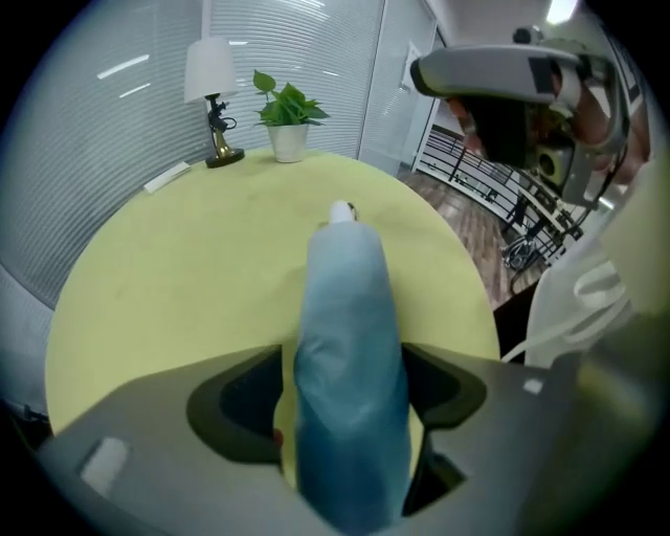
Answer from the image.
Q: Find the depth of the surface at (x=479, y=202). I need it in centimetres.
A: 217.2 centimeters
Q: need distance the surface at (x=379, y=129) to the surface at (x=456, y=146)
I need it in centimetres.
A: 216.8 centimeters
Q: Where along the depth axis is the surface at (x=379, y=129), counting from the camera, in centimetres?
A: 117.0 centimeters
